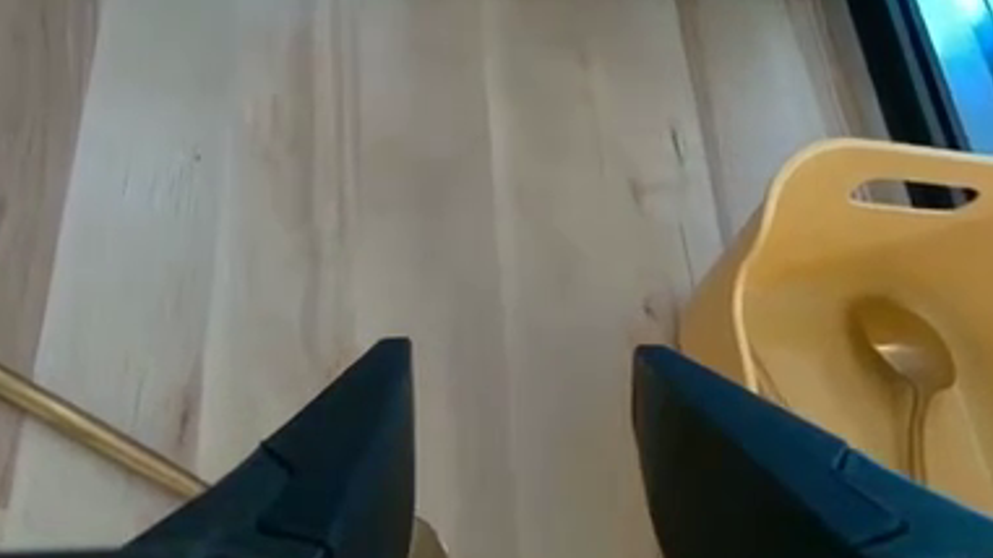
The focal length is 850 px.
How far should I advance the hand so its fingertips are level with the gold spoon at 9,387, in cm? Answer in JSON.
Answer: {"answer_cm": 9.6}
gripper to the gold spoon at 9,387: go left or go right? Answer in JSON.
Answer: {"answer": "left"}
